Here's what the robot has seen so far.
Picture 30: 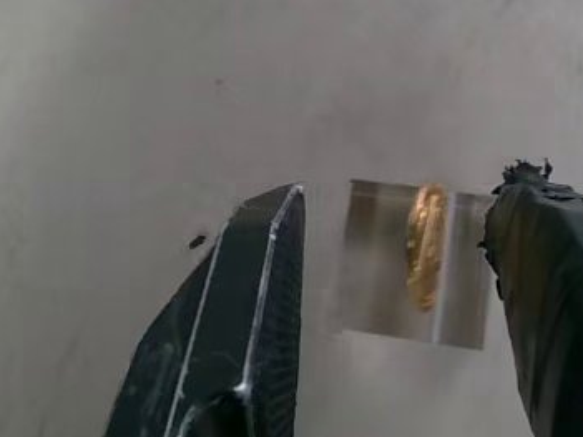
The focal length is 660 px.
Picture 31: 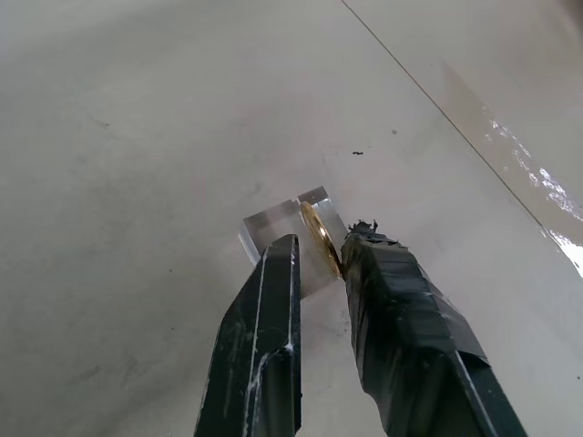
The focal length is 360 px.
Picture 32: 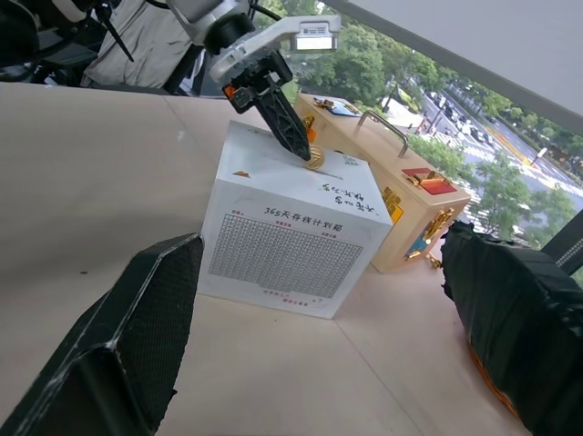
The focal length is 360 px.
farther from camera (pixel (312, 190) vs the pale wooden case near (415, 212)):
pale wooden case near (415, 212)
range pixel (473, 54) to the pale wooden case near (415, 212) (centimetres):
29.4
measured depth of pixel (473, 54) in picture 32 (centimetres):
53.4
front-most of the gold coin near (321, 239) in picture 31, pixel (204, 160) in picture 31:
gold coin near (321, 239) in picture 31
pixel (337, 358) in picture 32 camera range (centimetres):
37.3
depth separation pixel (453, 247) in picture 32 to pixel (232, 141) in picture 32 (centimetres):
24.4
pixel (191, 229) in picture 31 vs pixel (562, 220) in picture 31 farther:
pixel (562, 220) in picture 31
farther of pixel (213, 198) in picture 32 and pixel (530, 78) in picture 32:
pixel (530, 78) in picture 32
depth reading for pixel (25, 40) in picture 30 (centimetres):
16.3
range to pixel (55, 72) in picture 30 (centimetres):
15.9
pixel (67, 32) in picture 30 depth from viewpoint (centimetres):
16.2
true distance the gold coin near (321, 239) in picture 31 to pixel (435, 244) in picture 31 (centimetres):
5.7
